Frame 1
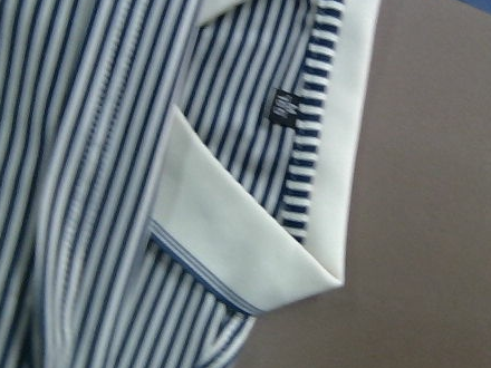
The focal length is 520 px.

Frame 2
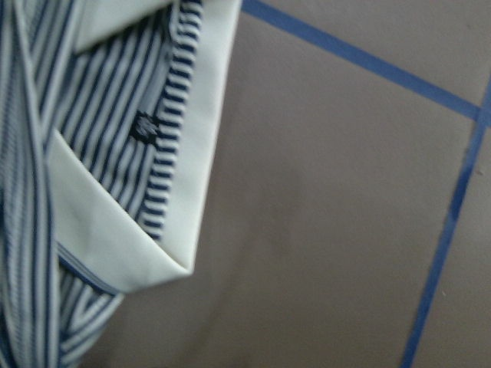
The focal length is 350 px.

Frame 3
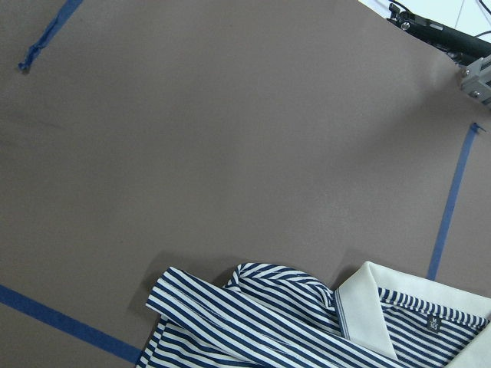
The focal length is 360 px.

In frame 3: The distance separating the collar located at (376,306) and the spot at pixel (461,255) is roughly 5 in.
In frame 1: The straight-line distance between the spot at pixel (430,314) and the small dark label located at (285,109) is 5 in.
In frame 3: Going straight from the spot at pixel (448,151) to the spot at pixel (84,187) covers 14 in.
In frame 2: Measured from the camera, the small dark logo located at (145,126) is 8 in away.
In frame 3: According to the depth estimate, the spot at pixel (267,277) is 11 in from the camera.
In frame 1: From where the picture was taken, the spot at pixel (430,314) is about 10 in away.
